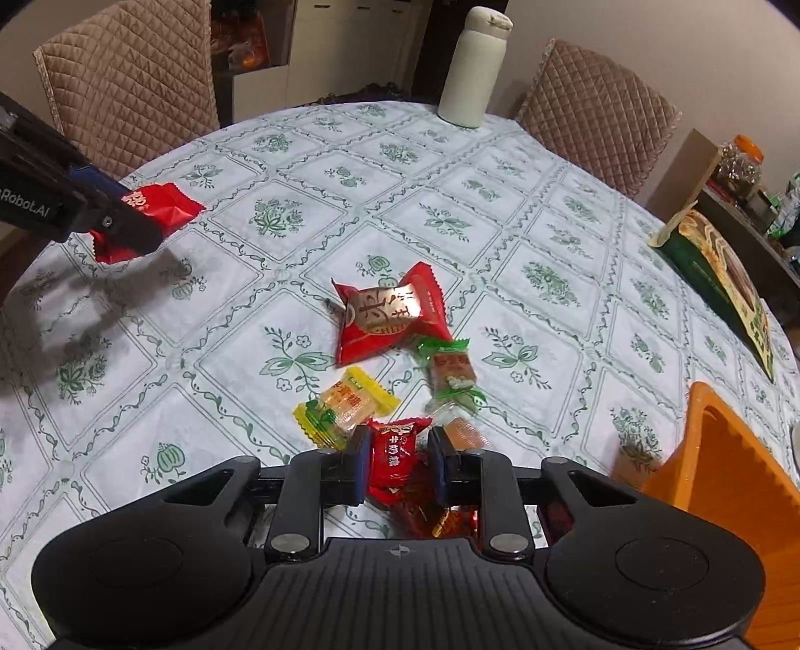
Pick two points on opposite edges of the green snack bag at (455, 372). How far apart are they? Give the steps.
Actual size ≈ 2.3 cm
Endpoints: (431, 380), (472, 367)
Apparent size = √((472 - 431)² + (380 - 367)²) = 43 px
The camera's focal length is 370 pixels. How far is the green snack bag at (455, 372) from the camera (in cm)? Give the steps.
Depth = focal length × actual size / apparent size = 370 × 2.3 / 43 = 19.8 cm
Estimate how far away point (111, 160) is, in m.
0.566
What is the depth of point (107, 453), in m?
0.137
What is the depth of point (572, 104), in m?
0.811
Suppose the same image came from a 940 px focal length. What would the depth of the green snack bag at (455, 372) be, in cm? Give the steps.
Depth = focal length × actual size / apparent size = 940 × 2.3 / 43 = 50.3 cm
